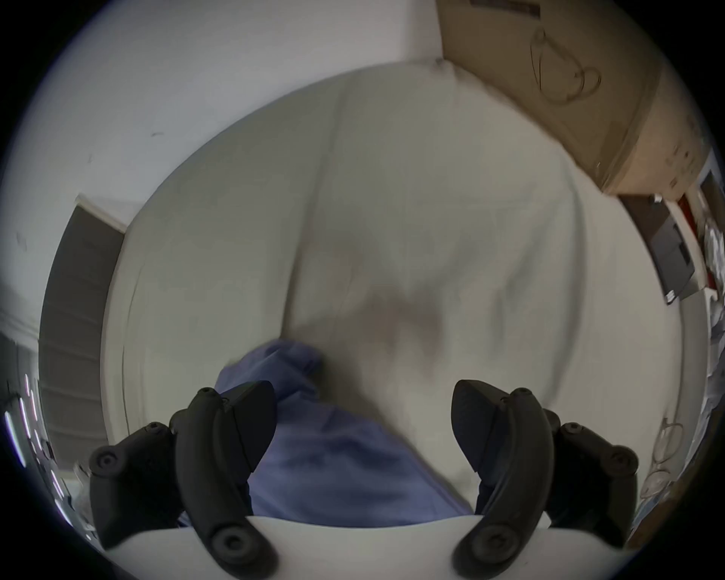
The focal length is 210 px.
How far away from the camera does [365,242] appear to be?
0.550 feet

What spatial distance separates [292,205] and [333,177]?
51mm

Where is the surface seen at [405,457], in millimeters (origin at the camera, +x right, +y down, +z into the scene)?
(28, 110, 112)

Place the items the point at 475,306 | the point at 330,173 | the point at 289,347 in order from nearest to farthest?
the point at 475,306, the point at 289,347, the point at 330,173

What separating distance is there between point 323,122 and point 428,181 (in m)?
0.203

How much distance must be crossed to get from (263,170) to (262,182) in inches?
1.03

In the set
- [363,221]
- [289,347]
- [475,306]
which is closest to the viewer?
[475,306]

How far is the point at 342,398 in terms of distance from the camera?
13.6cm

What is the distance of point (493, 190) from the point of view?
154mm

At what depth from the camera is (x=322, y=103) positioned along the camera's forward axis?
277mm

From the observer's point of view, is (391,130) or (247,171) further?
(247,171)

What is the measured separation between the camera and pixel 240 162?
27.7cm

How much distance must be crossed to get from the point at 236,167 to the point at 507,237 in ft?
1.249

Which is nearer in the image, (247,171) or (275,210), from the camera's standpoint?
(275,210)

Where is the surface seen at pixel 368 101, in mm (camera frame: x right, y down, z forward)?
(9, -292, 246)

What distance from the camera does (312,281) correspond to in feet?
0.553

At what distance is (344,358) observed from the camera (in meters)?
0.144

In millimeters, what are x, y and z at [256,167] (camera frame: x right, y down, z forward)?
(-153, -177, 252)

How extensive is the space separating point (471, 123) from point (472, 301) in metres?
0.225

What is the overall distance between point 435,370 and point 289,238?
0.165 metres

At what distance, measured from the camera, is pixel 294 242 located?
0.611 feet

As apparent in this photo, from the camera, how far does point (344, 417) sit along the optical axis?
0.440 ft

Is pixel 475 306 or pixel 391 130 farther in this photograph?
pixel 391 130
